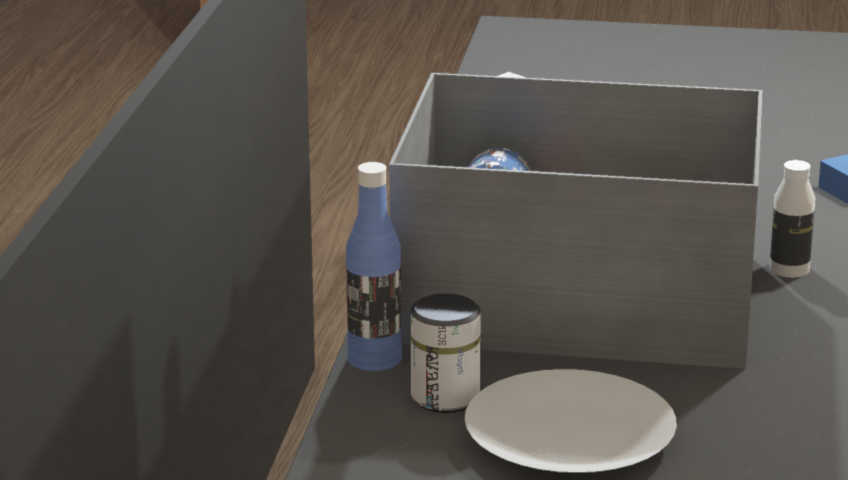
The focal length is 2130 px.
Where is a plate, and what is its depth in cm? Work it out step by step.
Pixel: (570, 420)
Opposite edges: (465, 420), (675, 420)
Size in pixels = 675 − 465 = 210 px
Real size ≈ 21.8 cm
Distance from the camera = focal length × real size ÷ size in pixels = 2130 × 21.8 ÷ 210 = 221.1 cm
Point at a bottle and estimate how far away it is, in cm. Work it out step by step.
Pixel: (373, 278)
Opposite edges: (373, 162), (373, 370)
Size in pixels = 370 − 162 = 208 px
Real size ≈ 23.7 cm
Distance from the camera = focal length × real size ÷ size in pixels = 2130 × 23.7 ÷ 208 = 242.7 cm
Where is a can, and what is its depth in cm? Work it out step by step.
Pixel: (445, 352)
Opposite edges: (446, 293), (446, 412)
Size in pixels = 412 − 293 = 119 px
Real size ≈ 12.7 cm
Distance from the camera = focal length × real size ÷ size in pixels = 2130 × 12.7 ÷ 119 = 227.3 cm
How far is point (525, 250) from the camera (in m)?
2.345
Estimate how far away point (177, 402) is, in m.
2.880
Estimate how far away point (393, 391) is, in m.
2.314
